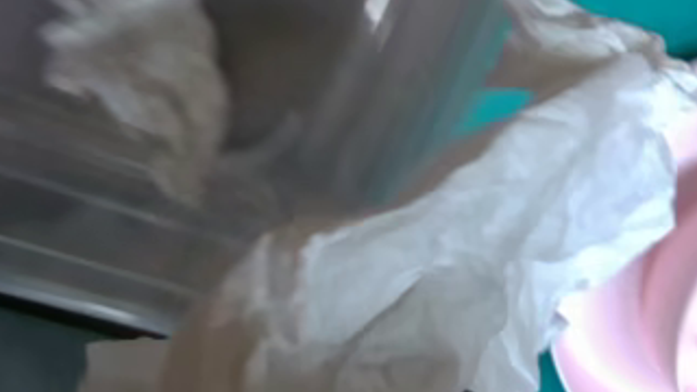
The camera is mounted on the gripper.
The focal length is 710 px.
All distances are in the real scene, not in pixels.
[INFO] point (203, 194) → point (194, 292) length: 38 mm
[INFO] point (22, 221) depth estimate: 259 mm
[INFO] point (194, 292) distance from viewpoint: 274 mm
[INFO] point (99, 305) observed depth: 270 mm
[INFO] point (99, 279) range from camera: 268 mm
